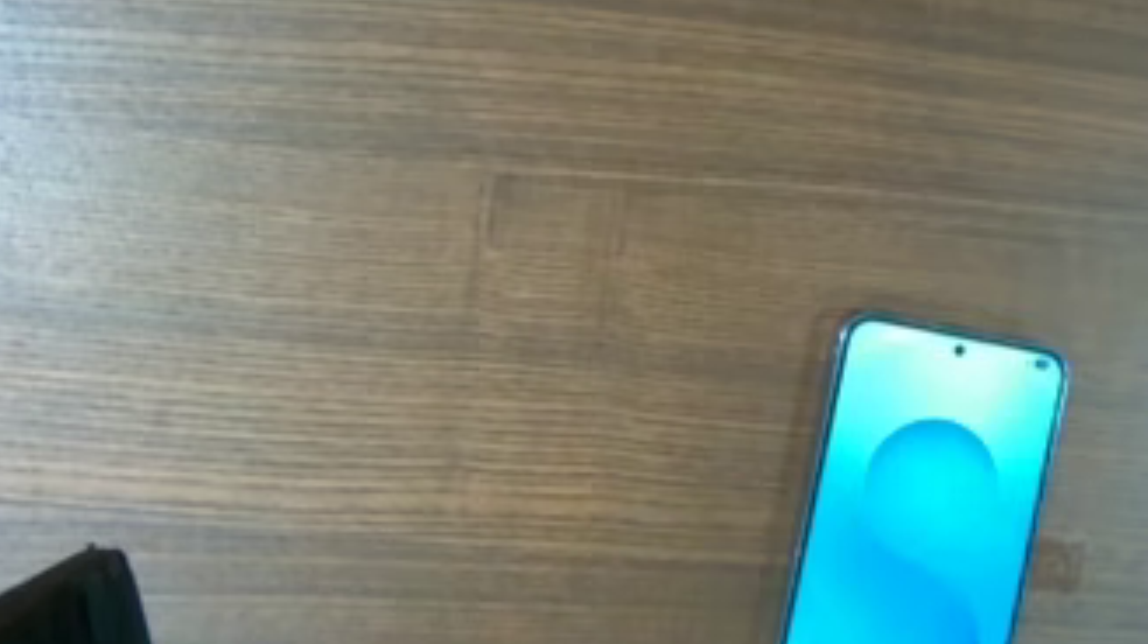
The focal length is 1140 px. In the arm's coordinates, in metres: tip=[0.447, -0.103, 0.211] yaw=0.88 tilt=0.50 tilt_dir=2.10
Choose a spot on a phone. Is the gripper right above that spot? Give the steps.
Phone: at (939, 393)
Where the gripper would land: (555, 336)
Gap right in the image ≈ 0.110 m
Gap up in the image ≈ -0.017 m
Image right, in the arm's axes = (cos(yaw), sin(yaw)) = (cos(0.88), sin(0.88)) = (0.637, 0.771)
Image up, in the arm's axes = (-sin(yaw), cos(yaw)) = (-0.771, 0.637)
Move = gap right × image right + gap up × image up = 0.110 × (0.637, 0.771) + (-0.017) × (-0.771, 0.637) = (0.083, 0.074) m
Target = tip + move = (0.447, -0.103) + (0.083, 0.074) = (0.530, -0.029) m
Length of the move = √(0.083² + 0.074²) = 0.111 m
Lined up (within 0.02 m)? 0.111 ≥ 0.02, so no
